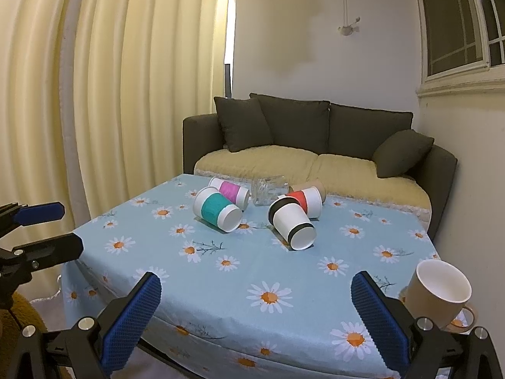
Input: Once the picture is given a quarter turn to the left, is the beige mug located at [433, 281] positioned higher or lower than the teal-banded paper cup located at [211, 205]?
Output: Higher.
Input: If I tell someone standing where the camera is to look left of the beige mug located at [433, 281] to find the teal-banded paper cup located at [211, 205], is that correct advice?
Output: Yes.
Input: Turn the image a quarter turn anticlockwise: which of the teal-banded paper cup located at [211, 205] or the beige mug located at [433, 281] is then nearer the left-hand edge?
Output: The teal-banded paper cup.
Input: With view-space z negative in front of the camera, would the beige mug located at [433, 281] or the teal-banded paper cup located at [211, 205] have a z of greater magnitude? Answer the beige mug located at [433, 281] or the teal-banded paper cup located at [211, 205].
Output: The teal-banded paper cup.
